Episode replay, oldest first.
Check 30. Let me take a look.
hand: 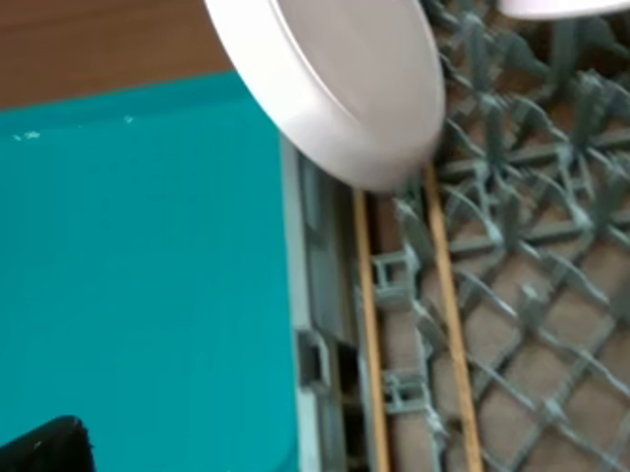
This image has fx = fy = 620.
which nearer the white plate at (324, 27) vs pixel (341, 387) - The white plate at (324, 27)
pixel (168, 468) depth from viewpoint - 40.2cm
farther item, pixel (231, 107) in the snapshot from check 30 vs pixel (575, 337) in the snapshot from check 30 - Pixel (231, 107) in the snapshot from check 30
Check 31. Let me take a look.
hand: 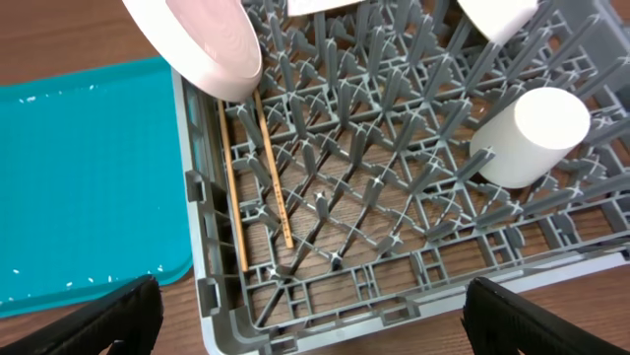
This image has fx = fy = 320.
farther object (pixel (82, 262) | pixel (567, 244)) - Pixel (82, 262)
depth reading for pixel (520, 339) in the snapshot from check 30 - 35.3cm
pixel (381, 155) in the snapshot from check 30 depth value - 29.7cm
